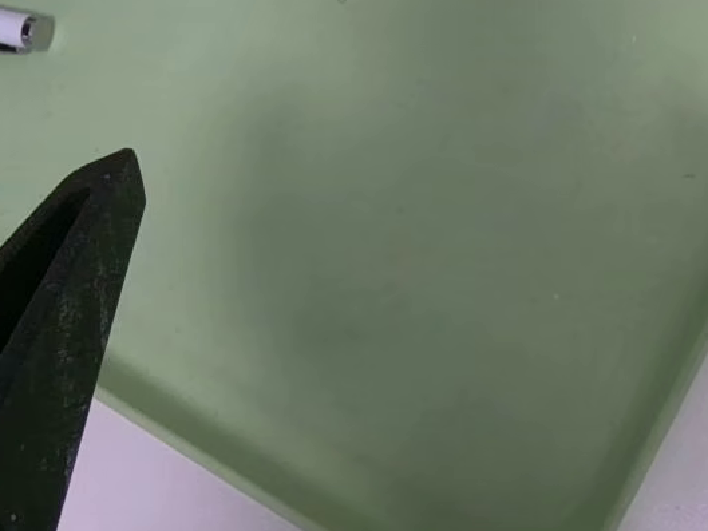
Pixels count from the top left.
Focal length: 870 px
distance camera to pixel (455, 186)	0.202 meters
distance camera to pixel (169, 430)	0.209 meters
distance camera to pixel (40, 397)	0.083 meters
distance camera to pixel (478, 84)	0.204 meters
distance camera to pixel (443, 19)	0.207 meters
